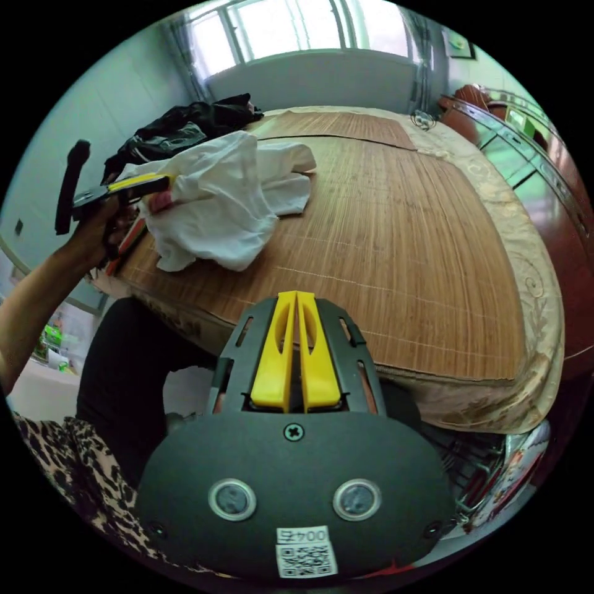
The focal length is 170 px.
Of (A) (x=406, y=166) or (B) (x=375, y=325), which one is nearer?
(B) (x=375, y=325)

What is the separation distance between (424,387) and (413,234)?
0.898 feet

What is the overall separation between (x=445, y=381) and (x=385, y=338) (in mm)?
121

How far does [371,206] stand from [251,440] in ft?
1.35

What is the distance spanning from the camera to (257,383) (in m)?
0.07

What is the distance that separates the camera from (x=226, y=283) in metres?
0.29

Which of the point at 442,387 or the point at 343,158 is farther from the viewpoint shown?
the point at 343,158

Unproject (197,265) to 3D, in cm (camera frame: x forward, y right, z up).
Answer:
(31.6, -20.8, 7.7)

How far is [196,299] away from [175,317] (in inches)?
3.30

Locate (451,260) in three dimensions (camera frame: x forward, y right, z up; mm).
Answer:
(250, 297, 83)

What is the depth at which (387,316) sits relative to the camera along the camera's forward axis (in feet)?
0.75

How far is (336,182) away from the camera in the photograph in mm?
367

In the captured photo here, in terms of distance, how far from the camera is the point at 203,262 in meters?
0.32

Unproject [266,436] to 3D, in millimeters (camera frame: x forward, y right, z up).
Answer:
(44, -10, -42)

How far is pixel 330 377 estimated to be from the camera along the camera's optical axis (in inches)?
2.70

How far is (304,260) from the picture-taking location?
28.4 centimetres

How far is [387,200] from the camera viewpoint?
1.068 ft

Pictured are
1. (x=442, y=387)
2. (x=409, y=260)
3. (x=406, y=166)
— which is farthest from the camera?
(x=406, y=166)

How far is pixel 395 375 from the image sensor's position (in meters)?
0.20

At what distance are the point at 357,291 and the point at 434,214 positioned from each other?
303 mm

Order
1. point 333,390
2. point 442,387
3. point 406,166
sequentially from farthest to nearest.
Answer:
1. point 406,166
2. point 442,387
3. point 333,390

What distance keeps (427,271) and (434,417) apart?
28.9 centimetres

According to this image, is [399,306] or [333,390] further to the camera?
[399,306]
